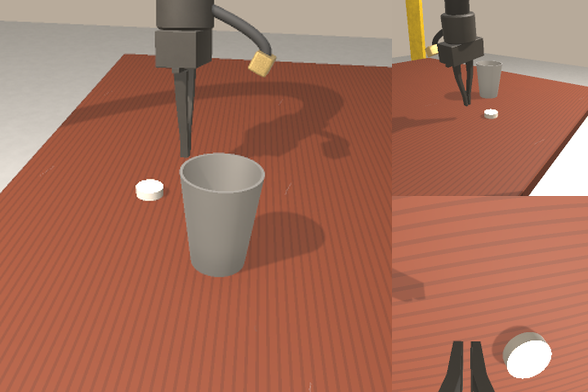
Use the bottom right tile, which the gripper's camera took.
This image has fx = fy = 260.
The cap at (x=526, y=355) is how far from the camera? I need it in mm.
Roughly 190 millimetres from the viewpoint.

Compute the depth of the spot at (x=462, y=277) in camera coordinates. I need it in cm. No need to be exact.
Roughly 17 centimetres from the viewpoint.

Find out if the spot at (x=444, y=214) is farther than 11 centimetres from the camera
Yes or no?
yes

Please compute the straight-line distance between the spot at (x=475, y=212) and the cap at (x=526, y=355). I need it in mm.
That's roughly 109 millimetres.

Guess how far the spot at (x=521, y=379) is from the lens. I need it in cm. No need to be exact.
It's 22 centimetres away.

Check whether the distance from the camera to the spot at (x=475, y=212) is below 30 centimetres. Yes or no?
yes

